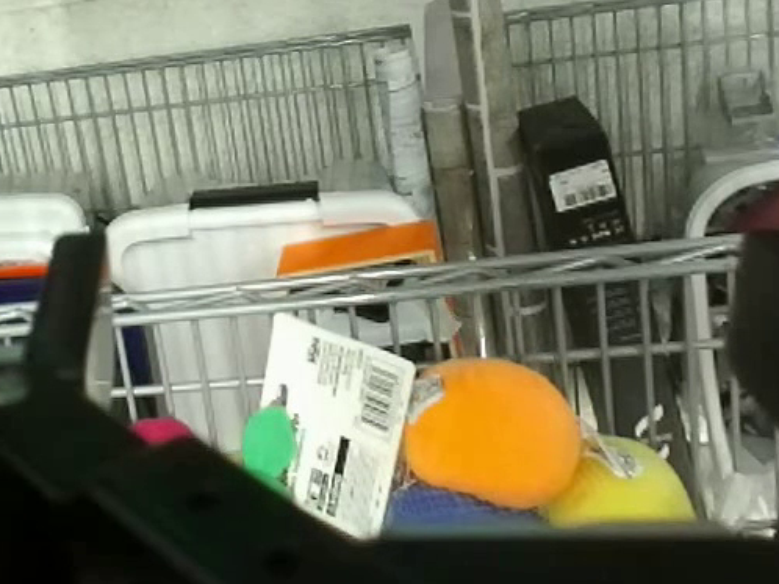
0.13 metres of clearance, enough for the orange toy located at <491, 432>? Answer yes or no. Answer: yes
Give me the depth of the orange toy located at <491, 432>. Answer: 52.9 centimetres
